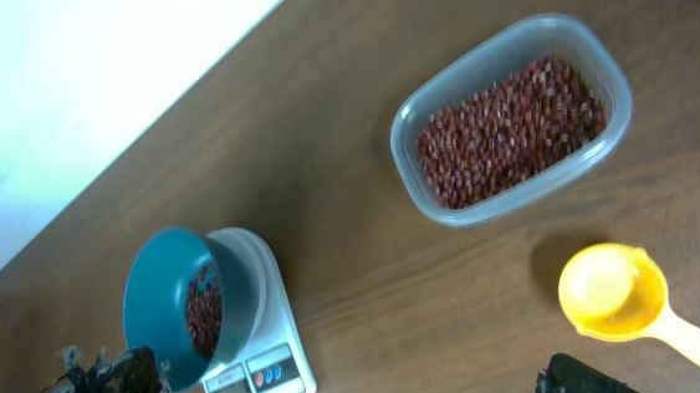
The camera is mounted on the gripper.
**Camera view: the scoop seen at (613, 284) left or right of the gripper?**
right

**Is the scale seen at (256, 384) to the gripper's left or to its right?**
left

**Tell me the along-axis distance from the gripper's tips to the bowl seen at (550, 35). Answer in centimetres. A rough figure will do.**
24

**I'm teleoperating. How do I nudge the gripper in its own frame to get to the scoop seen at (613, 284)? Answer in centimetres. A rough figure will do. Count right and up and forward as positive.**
(18, -8, 17)

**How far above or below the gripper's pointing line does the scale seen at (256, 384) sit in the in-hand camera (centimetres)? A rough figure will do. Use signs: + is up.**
-28

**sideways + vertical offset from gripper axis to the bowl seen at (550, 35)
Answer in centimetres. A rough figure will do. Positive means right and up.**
(14, 7)

